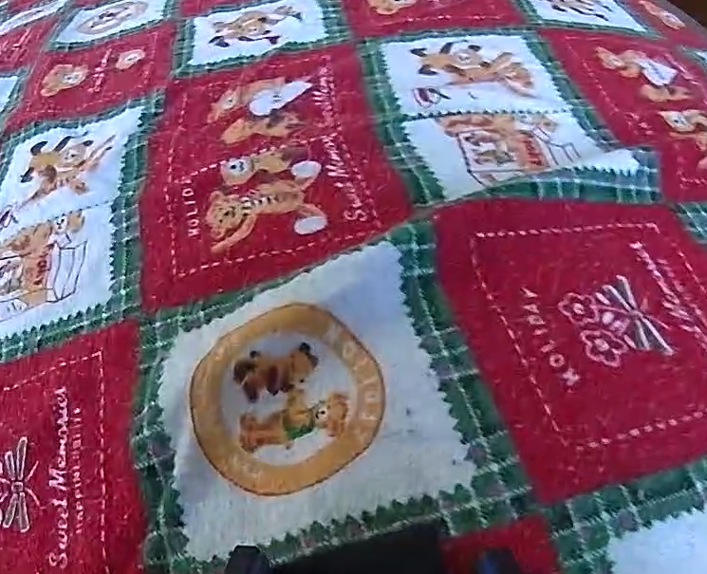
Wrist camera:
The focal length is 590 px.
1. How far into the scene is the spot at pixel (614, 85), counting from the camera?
approximately 252 mm
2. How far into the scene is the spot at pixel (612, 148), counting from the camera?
approximately 216 mm
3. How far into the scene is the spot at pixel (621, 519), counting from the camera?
approximately 114 mm
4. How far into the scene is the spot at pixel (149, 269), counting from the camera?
approximately 195 mm
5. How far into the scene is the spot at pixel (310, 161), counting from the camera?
approximately 222 mm
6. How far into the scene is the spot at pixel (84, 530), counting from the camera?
approximately 133 mm
